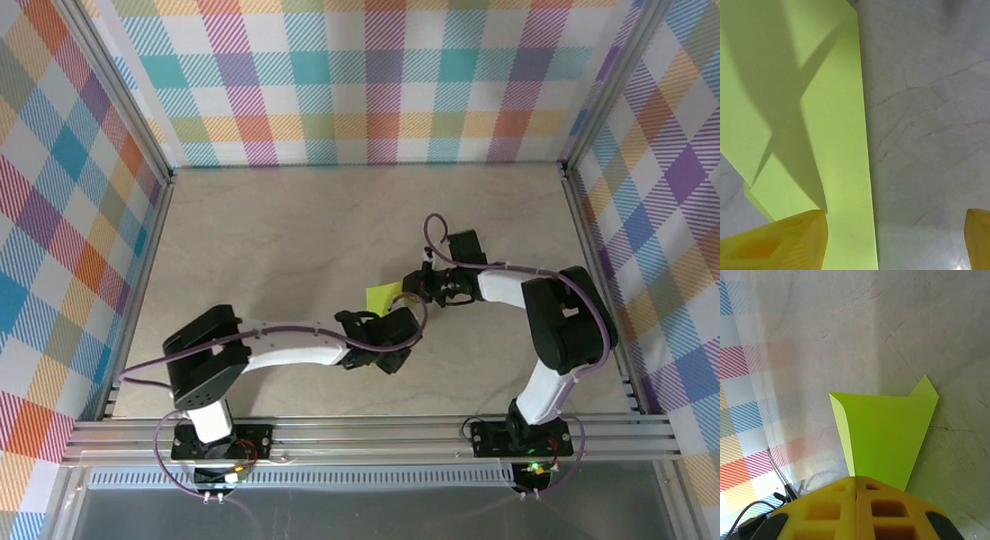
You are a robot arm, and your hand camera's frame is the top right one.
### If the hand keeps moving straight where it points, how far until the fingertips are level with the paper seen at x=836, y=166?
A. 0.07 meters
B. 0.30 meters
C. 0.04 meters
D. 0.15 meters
C. 0.04 meters

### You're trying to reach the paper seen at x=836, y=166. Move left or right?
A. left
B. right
A. left

